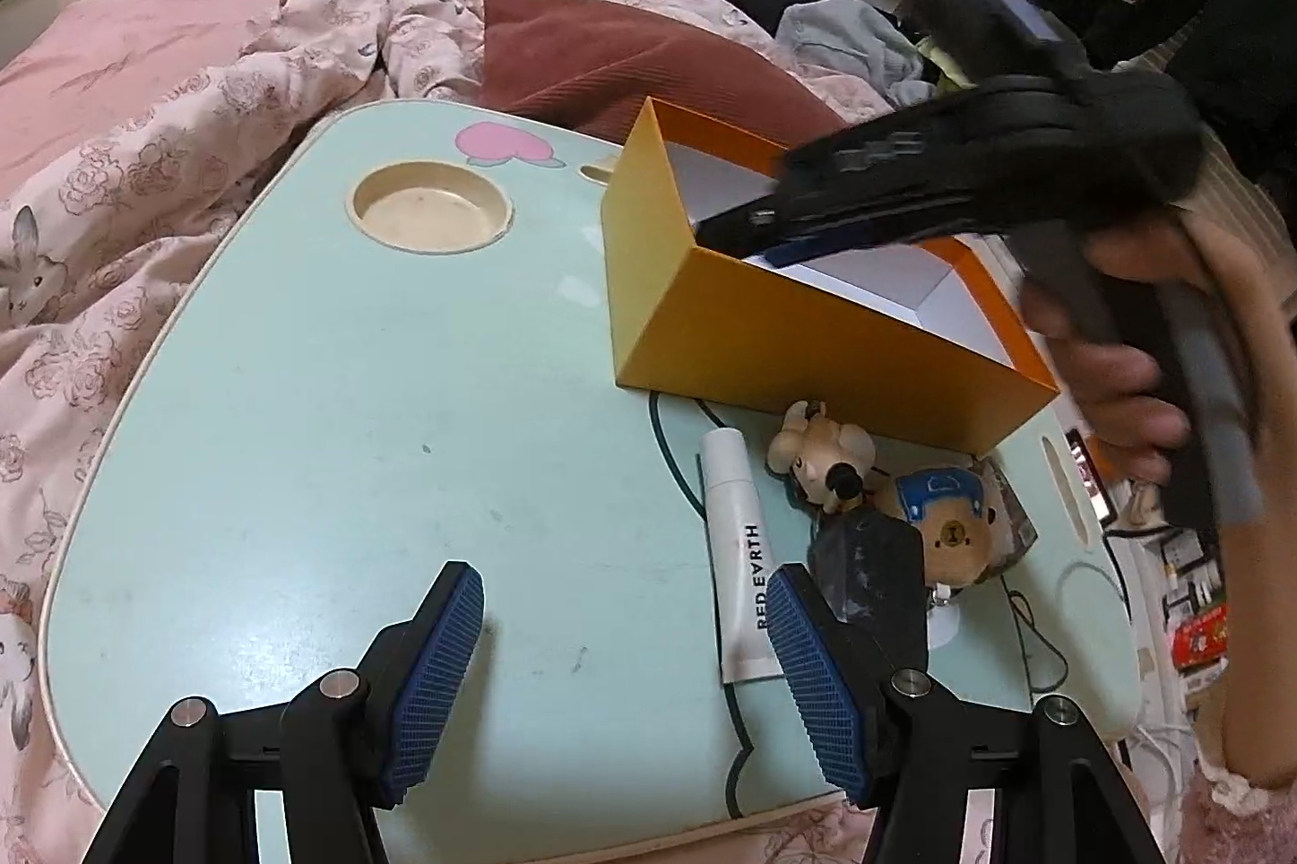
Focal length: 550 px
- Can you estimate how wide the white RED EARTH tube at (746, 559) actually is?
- Approx. 1.9 cm
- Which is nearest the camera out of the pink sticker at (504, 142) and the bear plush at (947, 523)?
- The bear plush
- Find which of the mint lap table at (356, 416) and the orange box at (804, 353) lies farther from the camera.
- The orange box
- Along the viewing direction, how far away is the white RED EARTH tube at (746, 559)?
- Approx. 16.1 cm
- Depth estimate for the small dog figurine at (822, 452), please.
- Approx. 18.4 cm
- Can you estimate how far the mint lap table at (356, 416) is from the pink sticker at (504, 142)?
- Approx. 19.5 cm
